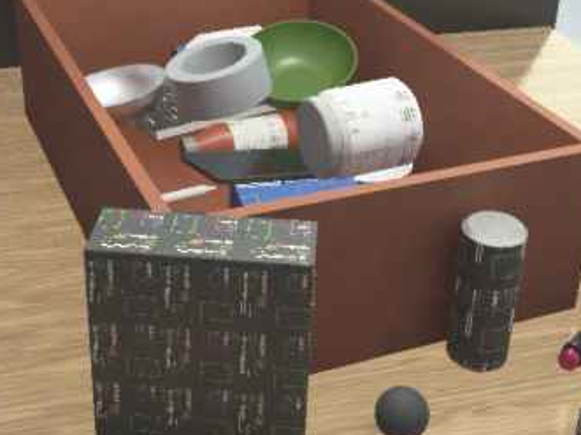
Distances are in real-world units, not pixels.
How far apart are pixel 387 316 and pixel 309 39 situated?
1.563 ft

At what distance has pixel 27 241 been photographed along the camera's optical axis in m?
1.054

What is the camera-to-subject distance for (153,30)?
1314mm

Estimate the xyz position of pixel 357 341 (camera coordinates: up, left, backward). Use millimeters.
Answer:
(-105, -57, -894)

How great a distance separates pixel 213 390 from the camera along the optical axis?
29.74 inches

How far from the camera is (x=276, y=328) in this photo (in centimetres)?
72.3

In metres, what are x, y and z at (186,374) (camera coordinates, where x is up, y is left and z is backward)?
(-0.112, 0.075, -0.750)

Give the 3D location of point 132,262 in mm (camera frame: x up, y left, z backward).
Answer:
(-30, 107, -704)

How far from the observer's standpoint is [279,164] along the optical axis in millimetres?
1012

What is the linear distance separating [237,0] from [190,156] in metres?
0.426

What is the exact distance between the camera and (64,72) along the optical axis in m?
1.019

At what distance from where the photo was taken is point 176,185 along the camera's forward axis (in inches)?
45.67

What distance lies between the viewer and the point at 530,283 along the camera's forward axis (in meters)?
0.949

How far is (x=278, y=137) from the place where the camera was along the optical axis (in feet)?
3.906
